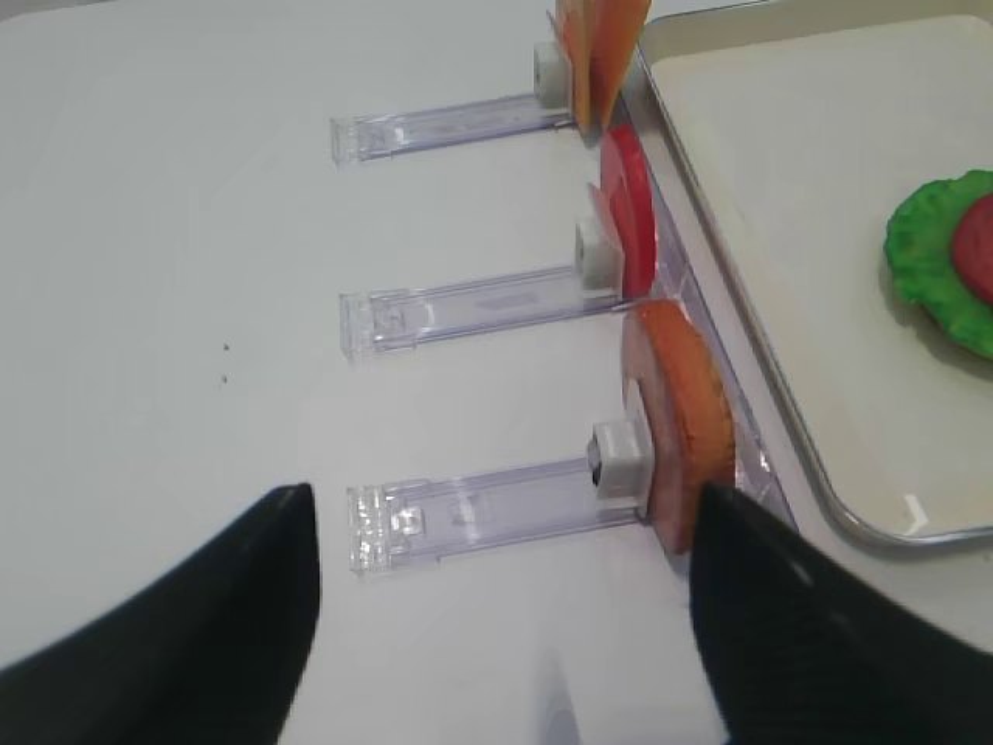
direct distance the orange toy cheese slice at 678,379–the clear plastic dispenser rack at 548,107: 11 inches
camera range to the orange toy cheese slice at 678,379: 10 inches
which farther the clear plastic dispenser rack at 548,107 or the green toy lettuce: the clear plastic dispenser rack
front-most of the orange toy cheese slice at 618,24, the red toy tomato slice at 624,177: the red toy tomato slice
